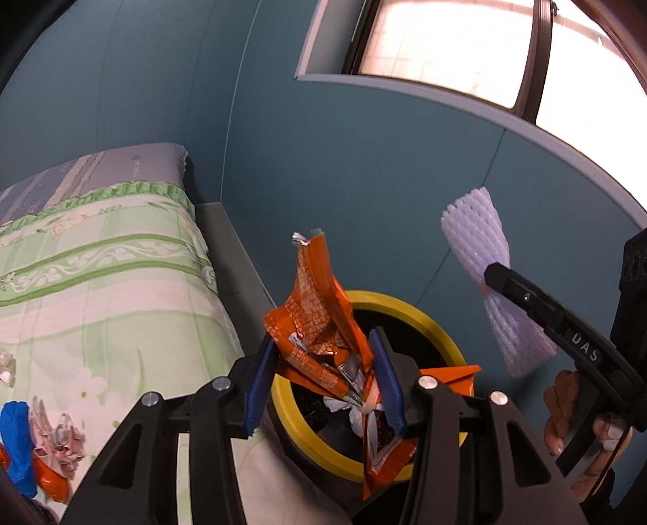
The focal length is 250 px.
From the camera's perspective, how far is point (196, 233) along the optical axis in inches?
20.31

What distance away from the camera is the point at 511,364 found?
136 mm

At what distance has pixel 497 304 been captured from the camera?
0.15m

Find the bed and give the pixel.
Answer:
(101, 275)

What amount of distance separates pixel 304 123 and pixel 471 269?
665 mm

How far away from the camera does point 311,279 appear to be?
0.10 m

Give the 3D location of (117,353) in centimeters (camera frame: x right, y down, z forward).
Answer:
(-24.3, 9.2, 20.5)

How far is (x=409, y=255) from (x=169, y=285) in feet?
1.33

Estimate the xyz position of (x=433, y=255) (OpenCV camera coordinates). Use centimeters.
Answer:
(18.6, -3.2, 39.6)

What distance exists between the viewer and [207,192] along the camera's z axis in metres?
1.48

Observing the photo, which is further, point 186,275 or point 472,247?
point 186,275

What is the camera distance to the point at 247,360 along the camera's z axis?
0.295 feet

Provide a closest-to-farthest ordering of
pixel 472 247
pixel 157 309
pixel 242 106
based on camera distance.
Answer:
pixel 472 247, pixel 157 309, pixel 242 106

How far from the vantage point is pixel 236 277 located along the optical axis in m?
1.10

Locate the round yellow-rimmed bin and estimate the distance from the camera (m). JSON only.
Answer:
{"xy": [418, 315], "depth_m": 0.362}

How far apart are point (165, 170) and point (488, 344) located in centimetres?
108.2

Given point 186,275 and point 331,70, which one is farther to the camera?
point 331,70

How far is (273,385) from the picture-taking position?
23.0cm

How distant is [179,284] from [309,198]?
454 mm
